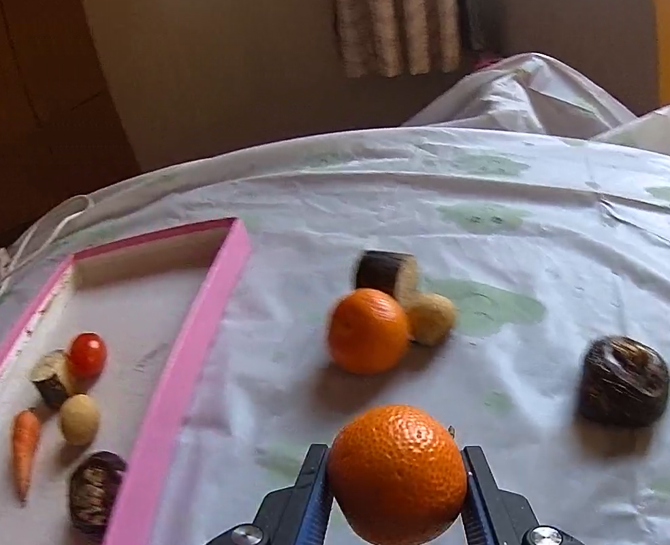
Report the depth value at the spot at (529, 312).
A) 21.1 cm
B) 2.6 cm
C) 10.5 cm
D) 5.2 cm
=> A
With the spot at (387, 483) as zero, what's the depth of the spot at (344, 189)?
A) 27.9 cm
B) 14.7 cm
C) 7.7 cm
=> A
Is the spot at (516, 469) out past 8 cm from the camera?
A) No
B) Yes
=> B
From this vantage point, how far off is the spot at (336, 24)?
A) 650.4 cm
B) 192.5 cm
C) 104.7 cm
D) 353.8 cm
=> C
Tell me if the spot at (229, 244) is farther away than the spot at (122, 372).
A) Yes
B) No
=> A
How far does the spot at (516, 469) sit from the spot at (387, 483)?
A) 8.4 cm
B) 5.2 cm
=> A
